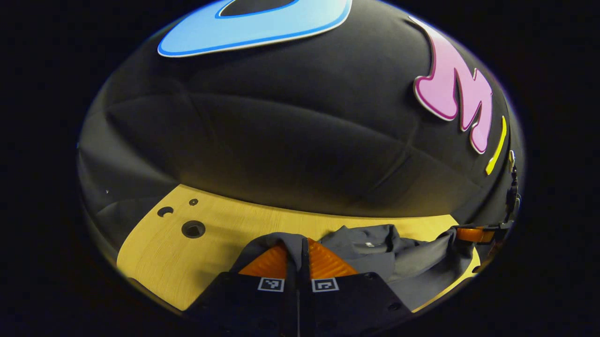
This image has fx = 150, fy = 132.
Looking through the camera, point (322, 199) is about 280 mm away.
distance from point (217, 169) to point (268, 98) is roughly 163 mm
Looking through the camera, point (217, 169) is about 233 mm away.
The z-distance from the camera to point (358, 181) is 238 mm.
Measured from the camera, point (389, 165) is 211 mm away.
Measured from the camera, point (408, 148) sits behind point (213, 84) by 55 mm.
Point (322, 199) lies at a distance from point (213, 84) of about 279 mm.
